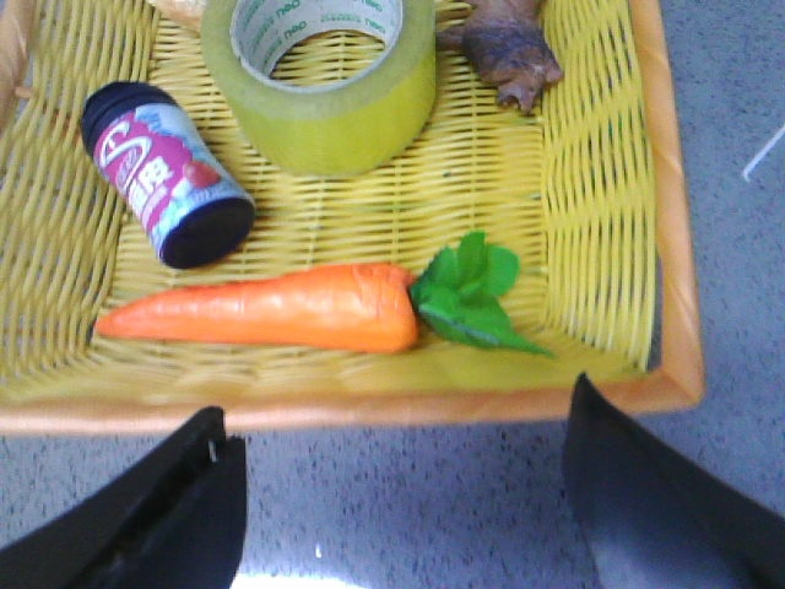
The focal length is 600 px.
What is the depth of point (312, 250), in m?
0.298
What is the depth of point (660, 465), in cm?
8.5
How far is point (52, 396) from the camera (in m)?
0.225
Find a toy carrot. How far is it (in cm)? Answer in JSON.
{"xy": [264, 308], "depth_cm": 25.3}
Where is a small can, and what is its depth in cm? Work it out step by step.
Location: (166, 171)
Opposite edges: (108, 85), (224, 256)
Span in pixels = sqrt((224 - 108)**2 + (256 - 85)**2) = 207 px
Actual span ~ 9.2 cm
Depth = focal length * actual span / span in pixels = 600 * 9.2 / 207 = 26.7 cm
